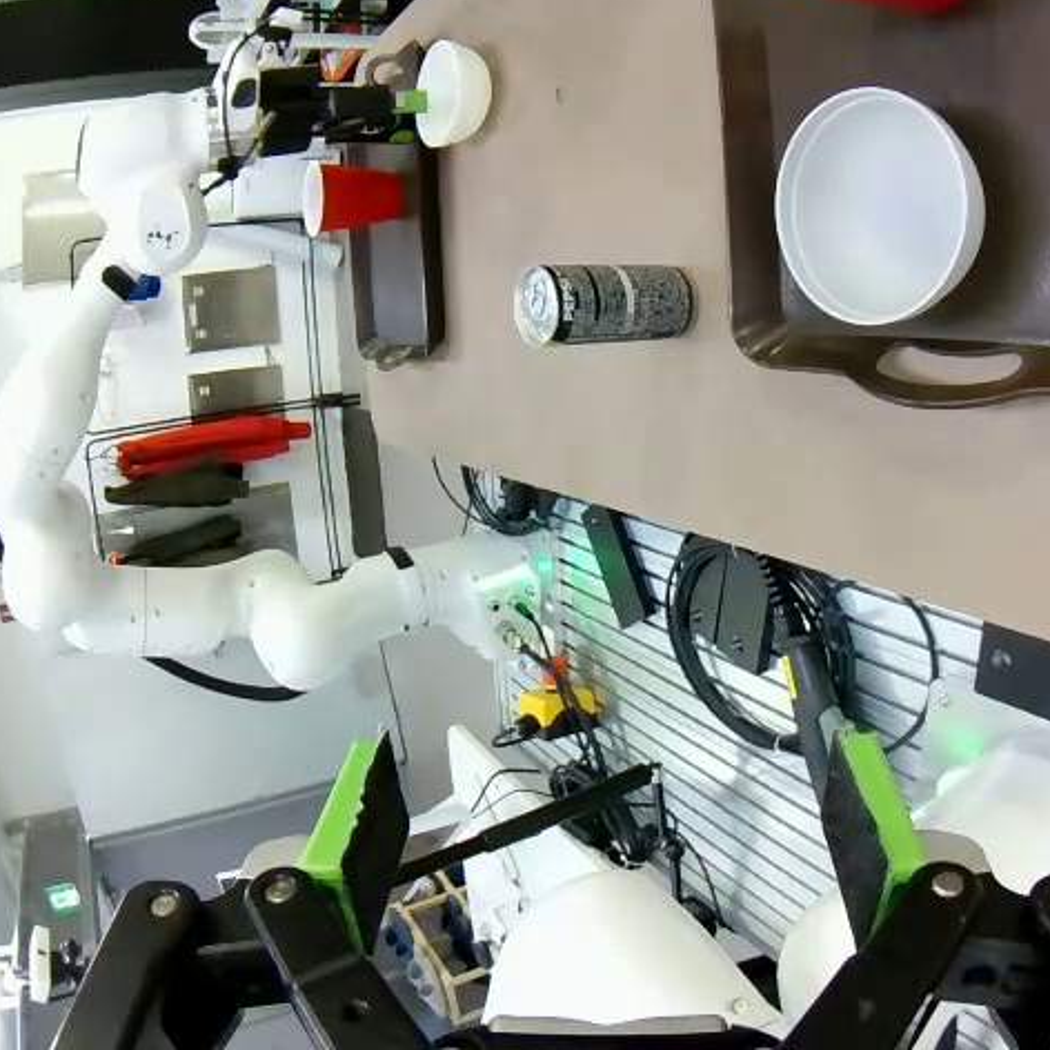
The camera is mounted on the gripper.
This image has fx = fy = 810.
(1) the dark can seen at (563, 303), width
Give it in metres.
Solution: 0.049 metres
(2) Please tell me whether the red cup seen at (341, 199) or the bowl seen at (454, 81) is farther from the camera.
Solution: the red cup
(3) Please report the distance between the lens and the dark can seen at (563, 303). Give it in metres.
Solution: 0.474 metres
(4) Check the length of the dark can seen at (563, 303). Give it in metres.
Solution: 0.120 metres
